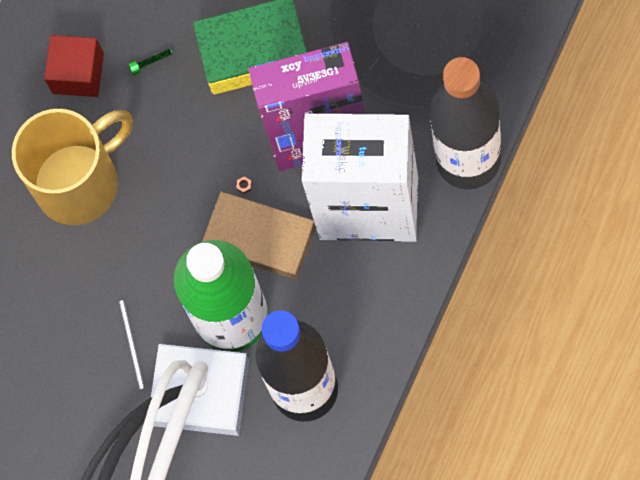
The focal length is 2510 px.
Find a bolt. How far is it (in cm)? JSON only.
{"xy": [145, 62], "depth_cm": 234.1}
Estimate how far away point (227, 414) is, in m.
2.223
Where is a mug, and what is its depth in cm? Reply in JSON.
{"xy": [69, 163], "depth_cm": 232.6}
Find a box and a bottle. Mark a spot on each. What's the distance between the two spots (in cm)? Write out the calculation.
Box: at (303, 95), depth ~ 213.6 cm
Bottle: at (296, 367), depth ~ 208.9 cm
Difference in the image plane ~ 22.9 cm
Depth difference = 213.6 - 208.9 = 4.7 cm
Distance = sqrt(difference in the image plane**2 + depth difference**2) = sqrt(22.9**2 + 4.7**2) = 23.4 cm
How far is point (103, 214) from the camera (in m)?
2.314
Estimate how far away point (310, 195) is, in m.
2.153
